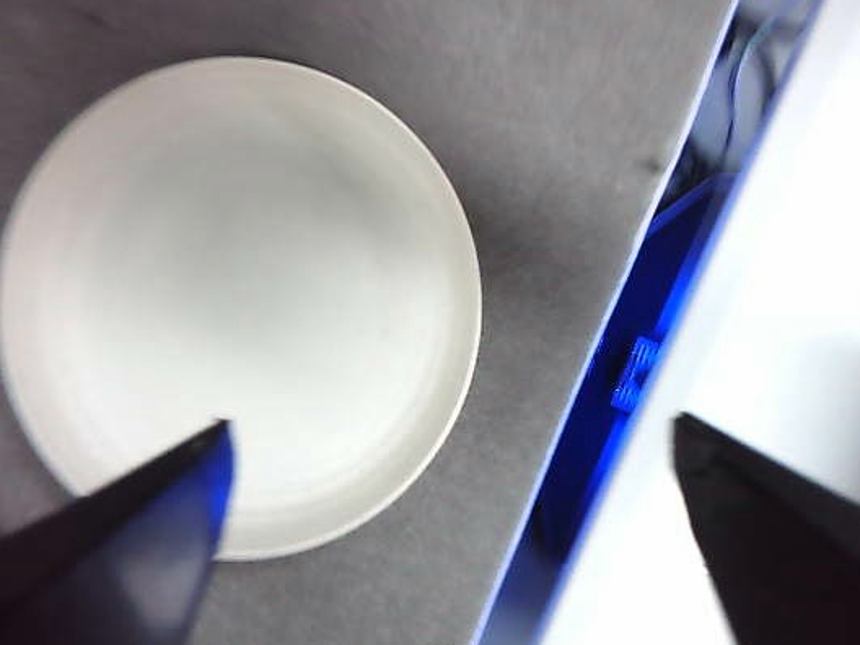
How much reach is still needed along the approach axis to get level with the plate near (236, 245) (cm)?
About 18.3 centimetres along the axis.
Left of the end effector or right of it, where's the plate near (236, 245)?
Confirmed: left.
